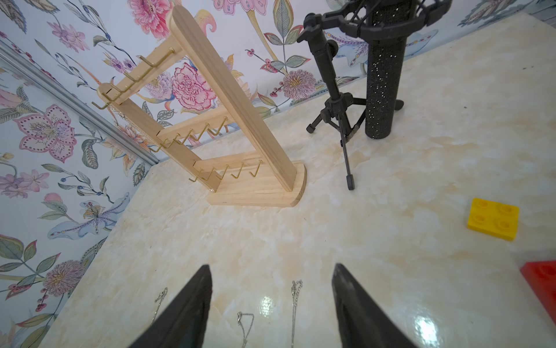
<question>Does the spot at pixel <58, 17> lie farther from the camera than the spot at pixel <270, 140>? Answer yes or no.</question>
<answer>yes</answer>
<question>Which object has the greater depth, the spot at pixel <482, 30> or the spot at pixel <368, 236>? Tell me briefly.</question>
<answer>Farther: the spot at pixel <482, 30></answer>
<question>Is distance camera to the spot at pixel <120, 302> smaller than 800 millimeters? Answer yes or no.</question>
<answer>yes</answer>
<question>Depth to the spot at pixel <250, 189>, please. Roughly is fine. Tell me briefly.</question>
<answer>Depth: 408 millimeters.</answer>
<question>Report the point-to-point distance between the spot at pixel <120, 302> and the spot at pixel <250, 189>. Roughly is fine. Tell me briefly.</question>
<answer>Around 381 millimeters.</answer>
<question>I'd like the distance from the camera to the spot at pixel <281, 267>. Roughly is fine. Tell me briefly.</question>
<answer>Maybe 291 millimeters.</answer>
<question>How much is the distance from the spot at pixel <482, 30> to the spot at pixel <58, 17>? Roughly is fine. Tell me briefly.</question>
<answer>Around 938 millimeters, point to point.</answer>
